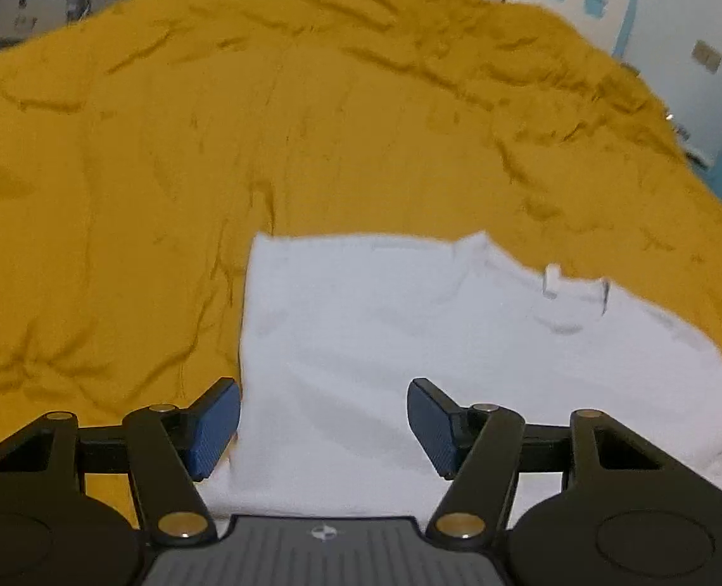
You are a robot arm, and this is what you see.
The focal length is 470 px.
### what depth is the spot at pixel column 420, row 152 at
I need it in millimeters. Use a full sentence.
From where the picture was taken, the spot at pixel column 420, row 152 is about 591 millimeters away.

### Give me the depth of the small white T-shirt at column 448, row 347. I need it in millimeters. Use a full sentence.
The image puts the small white T-shirt at column 448, row 347 at a depth of 346 millimeters.

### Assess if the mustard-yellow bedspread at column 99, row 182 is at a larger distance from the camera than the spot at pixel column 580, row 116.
No

